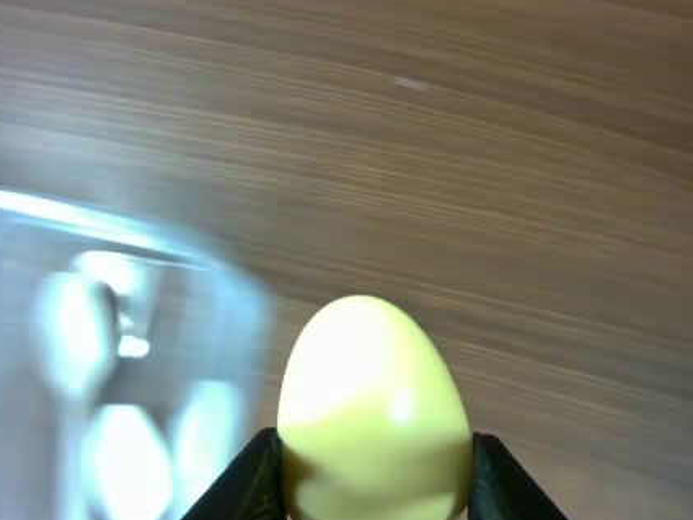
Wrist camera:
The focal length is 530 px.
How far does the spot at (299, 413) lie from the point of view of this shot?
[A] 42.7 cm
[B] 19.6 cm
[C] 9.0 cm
C

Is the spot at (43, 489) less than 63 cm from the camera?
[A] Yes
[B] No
A

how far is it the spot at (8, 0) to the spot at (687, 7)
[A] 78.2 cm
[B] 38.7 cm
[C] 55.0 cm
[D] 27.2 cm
B

